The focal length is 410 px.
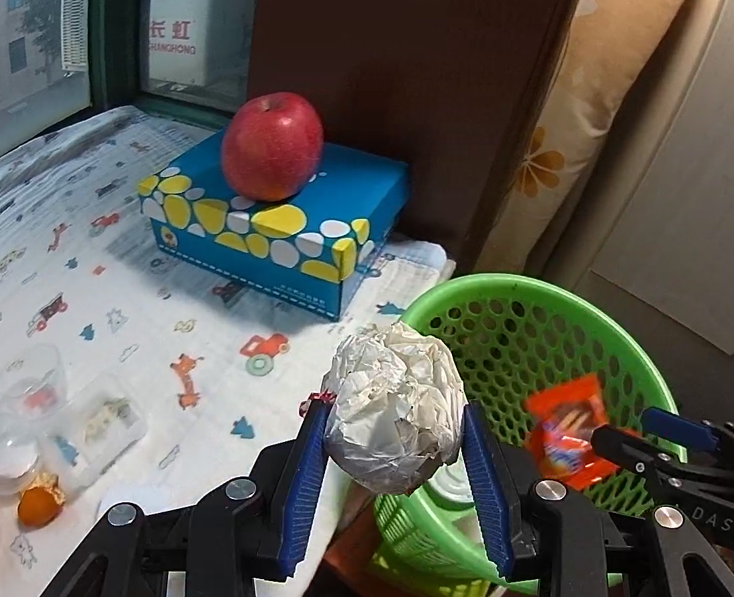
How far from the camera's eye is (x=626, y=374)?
12.68 inches

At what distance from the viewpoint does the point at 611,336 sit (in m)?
0.332

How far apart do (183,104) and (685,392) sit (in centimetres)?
114.7

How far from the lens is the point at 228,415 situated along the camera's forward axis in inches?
11.02

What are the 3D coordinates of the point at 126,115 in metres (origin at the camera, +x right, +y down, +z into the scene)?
(-0.452, -0.339, 0.610)

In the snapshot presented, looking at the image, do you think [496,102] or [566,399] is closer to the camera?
[566,399]

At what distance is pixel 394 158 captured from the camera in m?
0.402

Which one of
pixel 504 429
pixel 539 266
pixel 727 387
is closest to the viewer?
pixel 504 429

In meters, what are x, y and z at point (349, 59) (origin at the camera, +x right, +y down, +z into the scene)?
(-0.021, -0.236, 0.355)

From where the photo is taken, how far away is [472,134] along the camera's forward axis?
13.94 inches

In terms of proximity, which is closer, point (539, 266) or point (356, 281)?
point (356, 281)

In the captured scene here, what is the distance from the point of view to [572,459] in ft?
0.769

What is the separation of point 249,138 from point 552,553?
302mm

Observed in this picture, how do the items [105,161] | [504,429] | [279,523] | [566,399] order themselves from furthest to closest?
[105,161] → [504,429] → [566,399] → [279,523]

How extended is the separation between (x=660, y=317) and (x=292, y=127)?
669 mm

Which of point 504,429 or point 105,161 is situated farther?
point 105,161

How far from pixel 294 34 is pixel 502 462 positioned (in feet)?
1.408

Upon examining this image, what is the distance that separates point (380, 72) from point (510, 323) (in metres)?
0.275

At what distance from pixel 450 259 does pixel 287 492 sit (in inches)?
15.54

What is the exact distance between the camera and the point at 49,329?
303 mm

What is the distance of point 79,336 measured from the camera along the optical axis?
1.003 ft

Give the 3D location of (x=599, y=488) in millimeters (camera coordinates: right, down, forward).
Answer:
(220, 182, 314)

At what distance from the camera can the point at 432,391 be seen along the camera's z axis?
121 millimetres
